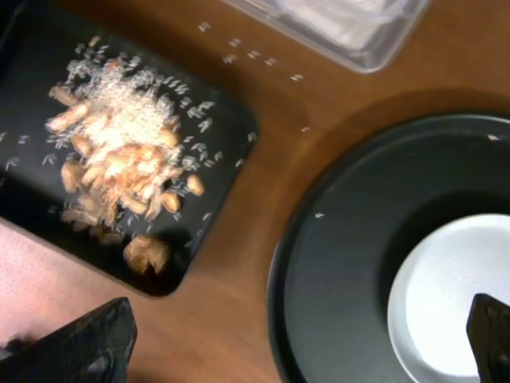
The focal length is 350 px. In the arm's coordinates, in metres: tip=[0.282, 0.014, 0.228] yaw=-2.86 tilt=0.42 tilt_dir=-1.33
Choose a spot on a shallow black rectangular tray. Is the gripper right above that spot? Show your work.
Shallow black rectangular tray: at (21, 193)
Where the gripper would land: (298, 219)
Offset right in the image ≈ -0.267 m
Offset up in the image ≈ 0.021 m
Image right, in the arm's axes = (cos(yaw), sin(yaw)) = (cos(-2.86), sin(-2.86)) = (-0.961, -0.278)
Image up, in the arm's axes = (-sin(yaw), cos(yaw)) = (0.278, -0.961)
Move = offset right × image right + offset up × image up = -0.267 × (-0.961, -0.278) + 0.021 × (0.278, -0.961) = (0.262, 0.054) m
Target = tip + move = (0.282, 0.014) + (0.262, 0.054) = (0.544, 0.068) m
Distance to move = √(0.262² + 0.054²) = 0.268 m
Lined up (within 0.02 m)? 0.268 ≥ 0.02, so no
